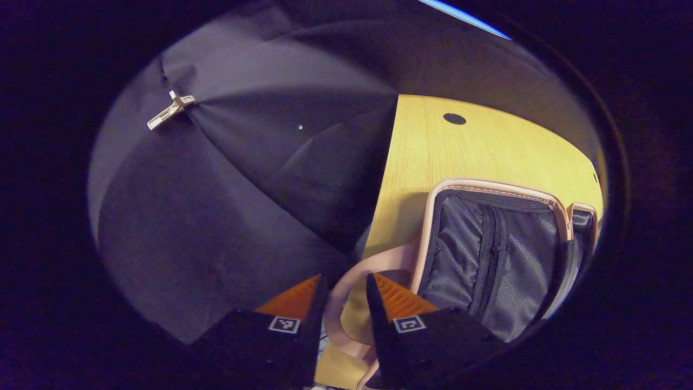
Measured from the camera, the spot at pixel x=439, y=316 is 5.7 centimeters away.
